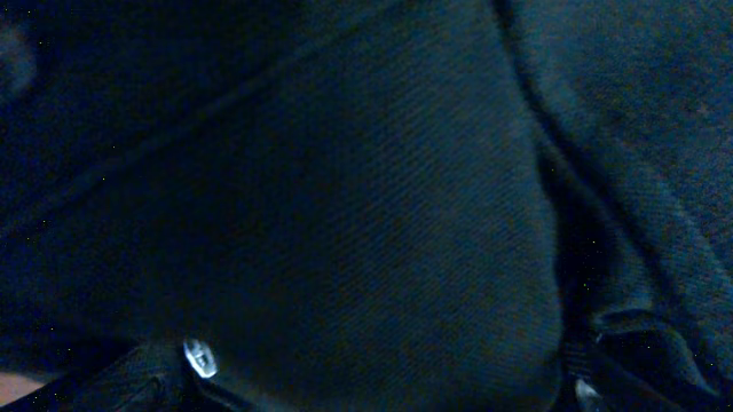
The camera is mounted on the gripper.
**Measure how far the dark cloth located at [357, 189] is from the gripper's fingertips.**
approx. 4.3 centimeters

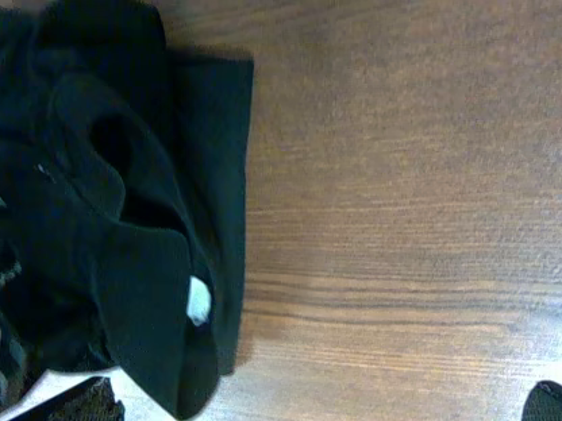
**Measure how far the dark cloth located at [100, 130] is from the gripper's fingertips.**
approx. 18.1 centimeters

